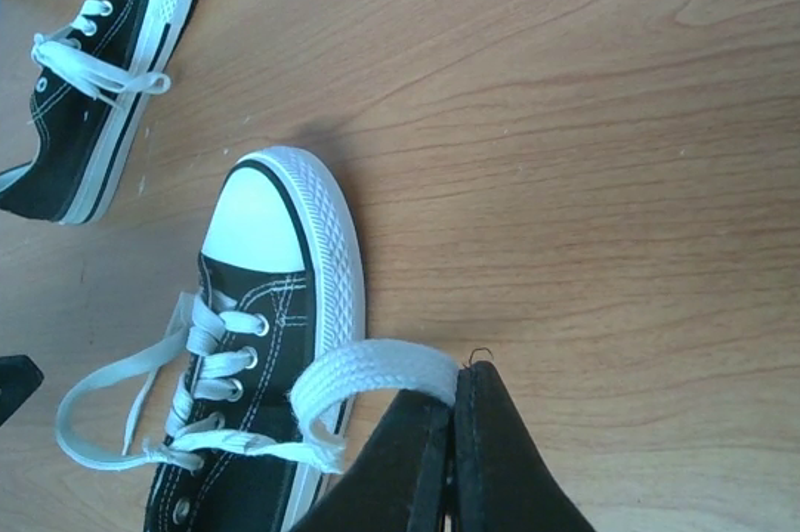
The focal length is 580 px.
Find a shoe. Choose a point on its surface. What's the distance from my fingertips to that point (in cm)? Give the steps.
Where the fingertips would meet: at (458, 394), depth ≈ 9.5 cm
Shoe: at (101, 64), depth ≈ 36.4 cm
Forward = object depth - fingertip depth = 36.4 - 9.5 = 26.9 cm
Right of the fingertips ≈ -22.3 cm
Down from the fingertips ≈ -11.3 cm
Total distance = √(forward² + right² + down²) = √(26.9² + (-22.3)² + (-11.3)²) = 36.7 cm
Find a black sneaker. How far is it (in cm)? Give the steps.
Position in the image: (281, 297)
Opposite edges: (147, 508), (352, 228)
Apparent size = √((352 - 147)² + (508 - 228)²) = 347 px
Real size ≈ 13.4 cm
Distance from the camera = focal length × real size / apparent size = 580 × 13.4 / 347 = 22.4 cm
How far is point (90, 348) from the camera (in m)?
0.405
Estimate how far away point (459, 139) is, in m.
0.238
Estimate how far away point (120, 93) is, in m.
0.394
